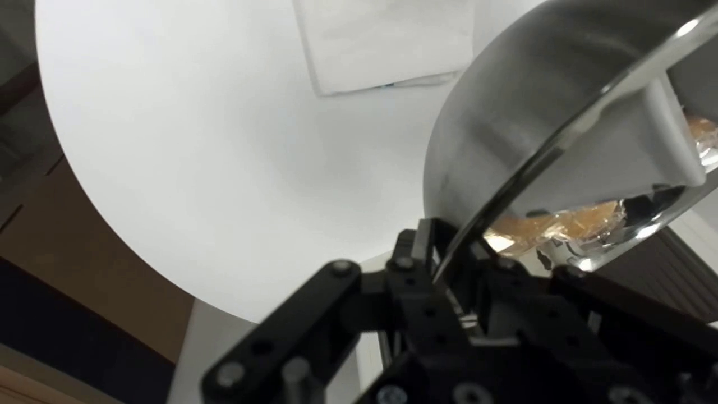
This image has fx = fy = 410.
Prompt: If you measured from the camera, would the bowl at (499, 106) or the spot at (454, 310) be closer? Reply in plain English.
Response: Of the bowl at (499, 106) and the spot at (454, 310), the one in front from the camera's view is the spot at (454, 310).

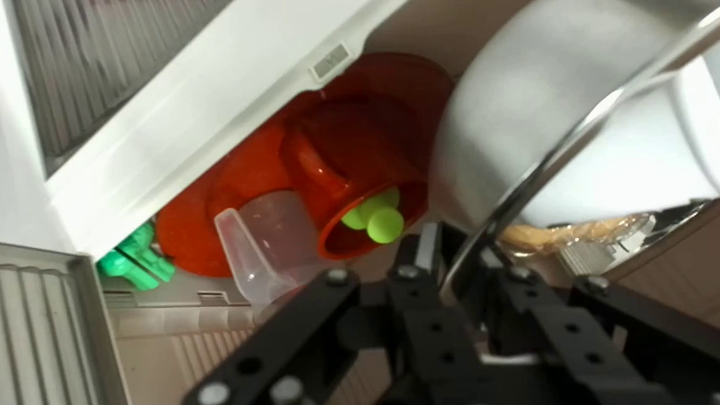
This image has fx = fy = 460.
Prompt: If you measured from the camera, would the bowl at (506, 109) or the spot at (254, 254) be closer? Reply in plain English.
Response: Of the bowl at (506, 109) and the spot at (254, 254), the one in front from the camera's view is the bowl at (506, 109).

